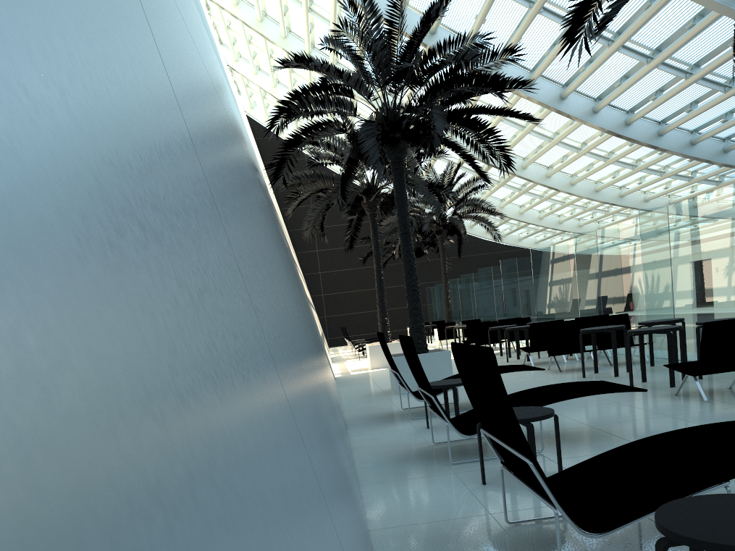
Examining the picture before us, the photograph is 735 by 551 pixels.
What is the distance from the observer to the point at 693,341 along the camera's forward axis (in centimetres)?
1048

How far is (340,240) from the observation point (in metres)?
36.1

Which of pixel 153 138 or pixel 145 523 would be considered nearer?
pixel 145 523

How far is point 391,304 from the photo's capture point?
36062 millimetres

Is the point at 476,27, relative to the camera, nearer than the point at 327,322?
Yes

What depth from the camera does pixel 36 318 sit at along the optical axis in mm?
417

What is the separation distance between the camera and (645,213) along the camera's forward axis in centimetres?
1113

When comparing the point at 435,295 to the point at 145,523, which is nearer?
the point at 145,523

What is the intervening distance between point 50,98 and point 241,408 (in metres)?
0.55

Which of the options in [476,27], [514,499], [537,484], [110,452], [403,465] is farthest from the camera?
[476,27]

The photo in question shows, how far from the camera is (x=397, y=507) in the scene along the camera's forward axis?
4.25 metres

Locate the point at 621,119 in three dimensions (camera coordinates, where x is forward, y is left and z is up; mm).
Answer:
(18026, -6824, 4086)

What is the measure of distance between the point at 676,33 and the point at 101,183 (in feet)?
52.2

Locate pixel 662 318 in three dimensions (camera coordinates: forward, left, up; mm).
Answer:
(11026, -5120, -756)

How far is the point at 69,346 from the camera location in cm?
45

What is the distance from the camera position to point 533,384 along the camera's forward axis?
32.5 ft

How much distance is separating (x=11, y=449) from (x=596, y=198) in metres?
25.5

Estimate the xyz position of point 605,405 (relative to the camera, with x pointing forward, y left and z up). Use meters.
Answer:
(7.32, -2.81, -1.53)

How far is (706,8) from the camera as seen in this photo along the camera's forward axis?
1326 cm

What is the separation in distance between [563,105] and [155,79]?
58.4 ft

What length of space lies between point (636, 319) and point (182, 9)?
413 inches

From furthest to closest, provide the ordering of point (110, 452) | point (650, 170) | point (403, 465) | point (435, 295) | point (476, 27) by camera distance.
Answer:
1. point (435, 295)
2. point (650, 170)
3. point (476, 27)
4. point (403, 465)
5. point (110, 452)

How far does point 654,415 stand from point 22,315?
6.95 meters
